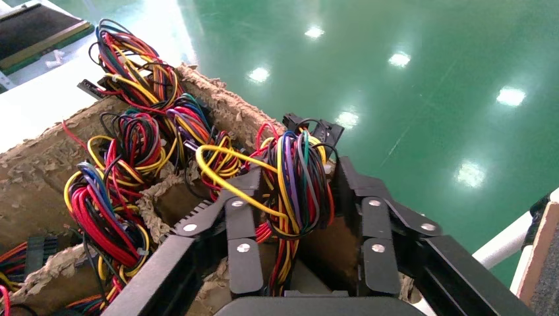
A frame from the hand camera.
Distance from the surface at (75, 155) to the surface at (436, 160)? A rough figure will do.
Roughly 1.38 m.
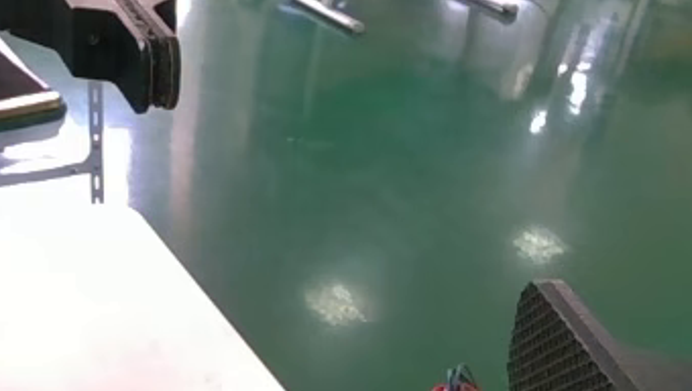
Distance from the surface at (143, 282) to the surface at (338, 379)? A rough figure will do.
Roughly 1.12 m.
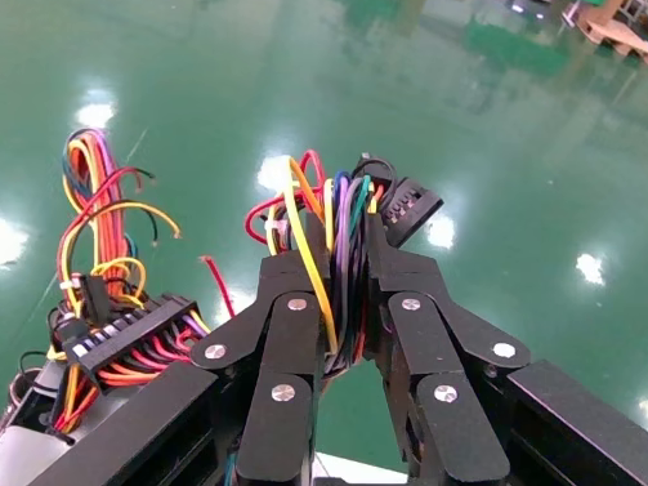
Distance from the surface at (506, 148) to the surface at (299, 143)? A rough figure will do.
Roughly 1.24 m.
